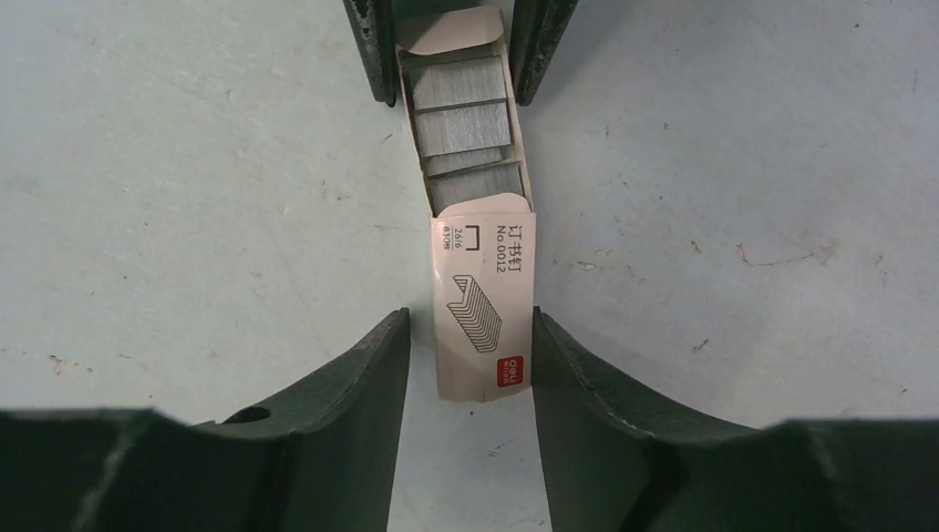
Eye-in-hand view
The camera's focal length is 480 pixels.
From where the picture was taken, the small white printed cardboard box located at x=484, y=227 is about 130 millimeters away.
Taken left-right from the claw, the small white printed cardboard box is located 5 millimeters to the right.
